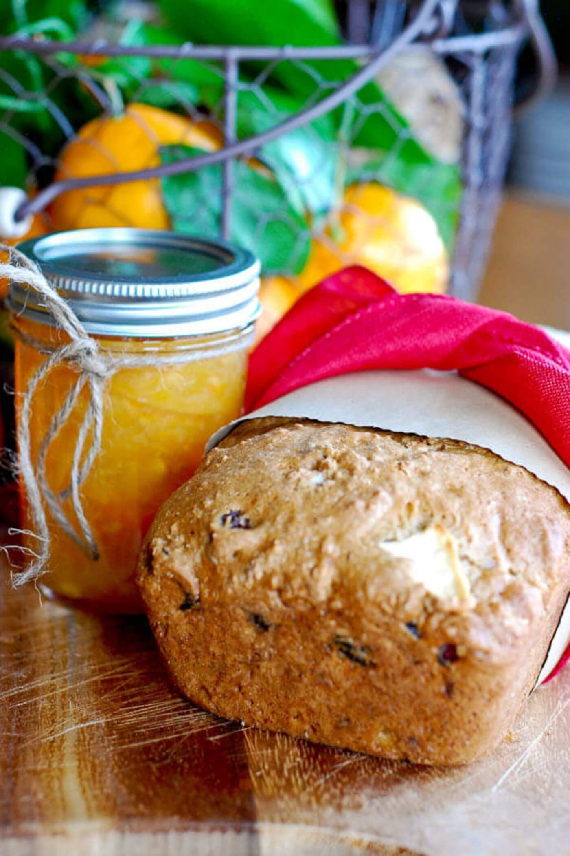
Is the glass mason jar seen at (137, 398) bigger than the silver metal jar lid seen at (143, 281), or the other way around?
the glass mason jar
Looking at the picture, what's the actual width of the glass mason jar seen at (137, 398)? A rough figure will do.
66mm
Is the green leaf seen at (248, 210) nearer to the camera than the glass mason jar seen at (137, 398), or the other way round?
the glass mason jar
